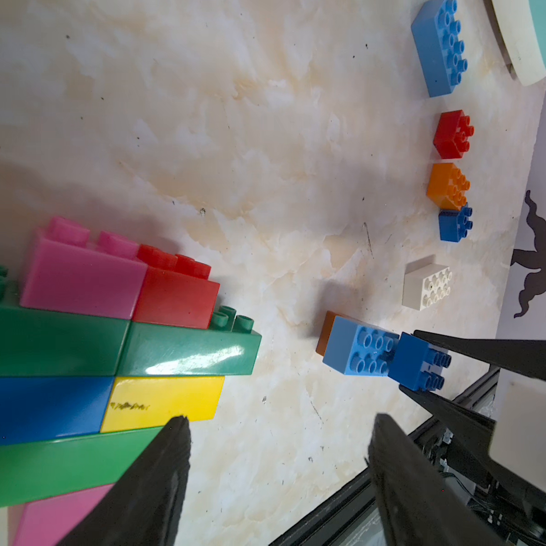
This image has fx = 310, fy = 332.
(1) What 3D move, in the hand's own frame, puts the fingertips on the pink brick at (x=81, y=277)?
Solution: Measured from the fingertips in the end effector's frame, the pink brick at (x=81, y=277) lies 60 millimetres to the left, 42 millimetres up and 20 millimetres forward.
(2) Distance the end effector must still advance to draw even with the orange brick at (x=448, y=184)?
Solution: Something like 237 millimetres.
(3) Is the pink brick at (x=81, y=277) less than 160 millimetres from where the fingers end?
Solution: Yes.
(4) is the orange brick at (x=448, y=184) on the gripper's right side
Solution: Yes.
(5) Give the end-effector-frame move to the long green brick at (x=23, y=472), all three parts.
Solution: You'd move 77 millimetres to the left, 8 millimetres down and 6 millimetres back.
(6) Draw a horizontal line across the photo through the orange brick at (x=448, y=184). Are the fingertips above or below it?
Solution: In the photo, the fingertips are below the orange brick at (x=448, y=184).
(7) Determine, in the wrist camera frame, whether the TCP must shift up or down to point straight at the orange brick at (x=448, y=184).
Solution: Up, as the camera sees it.
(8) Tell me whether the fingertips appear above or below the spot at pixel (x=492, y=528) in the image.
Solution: In the image, the fingertips are above the spot at pixel (x=492, y=528).
